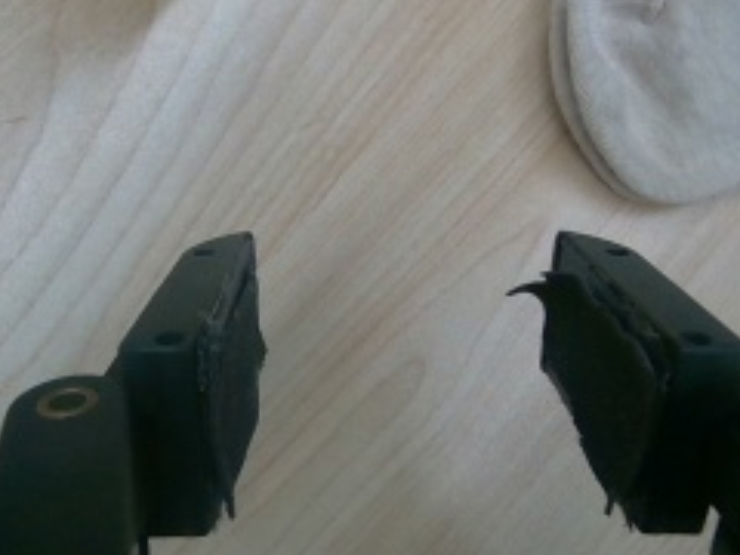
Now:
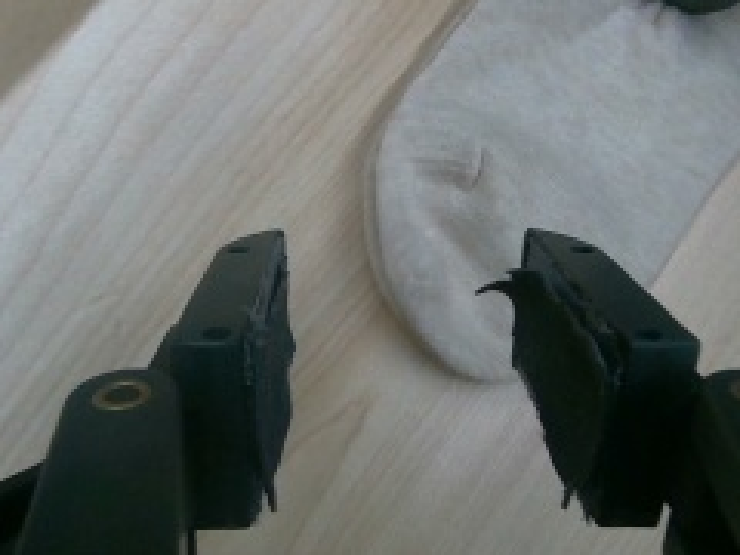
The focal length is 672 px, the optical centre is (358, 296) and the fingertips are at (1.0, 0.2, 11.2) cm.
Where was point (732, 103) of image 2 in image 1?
out of view
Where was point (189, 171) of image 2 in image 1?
[385, 14]
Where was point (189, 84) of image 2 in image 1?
out of view
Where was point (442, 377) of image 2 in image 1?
[614, 202]
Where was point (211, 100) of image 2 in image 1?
out of view
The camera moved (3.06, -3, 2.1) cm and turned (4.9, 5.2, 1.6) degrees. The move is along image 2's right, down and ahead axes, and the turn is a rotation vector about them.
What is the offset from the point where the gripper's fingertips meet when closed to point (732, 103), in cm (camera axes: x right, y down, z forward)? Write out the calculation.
Match in image 1: out of view, so can't triangulate
Depth by eye ≈ 18.9 cm
Right of the camera = (x − centre x) × depth / focal length = (732 − 358) × 18.9 / 672 = 10.5 cm
Down from the camera = (y − centre y) × depth / focal length = (103 − 296) × 18.9 / 672 = -5.4 cm
From the fingertips = (right, down, depth) − fingertips = (10.5, -5.4, 18.9) − (1.0, 0.2, 11.2) = (9.5, -5.6, 7.7) cm
Between the fingers? no
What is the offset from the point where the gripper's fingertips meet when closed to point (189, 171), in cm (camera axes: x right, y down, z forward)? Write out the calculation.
Match in image 1: (385, 14)
Lens distortion: small
Corrected for the turn = (385, 14) rotated by (-4.9, -5.2, -1.6) degrees = (317, 79)
Parallax in x = 317 − 189 = 128 px
Pixels from centre = 317 − 358 = -41 px
Depth = (focal length × move right − pixels from centre × move ahead) / parallax = (672 × 3.06 − (-41) × 2.1) / 128 = (2056.32 − (-86.1)) / 128 = 2142.42 / 128 = 16.7 cm
Right of the camera = (x − centre x) × depth / focal length = (189 − 358) × 16.7 / 672 = -4.2 cm
Down from the camera = (y − centre y) × depth / focal length = (171 − 296) × 16.7 / 672 = -3.1 cm
From the fingertips = (right, down, depth) − fingertips = (-4.2, -3.1, 16.7) − (1.0, 0.2, 11.2) = (-5.2, -3.3, 5.5) cm
Between the fingers? no
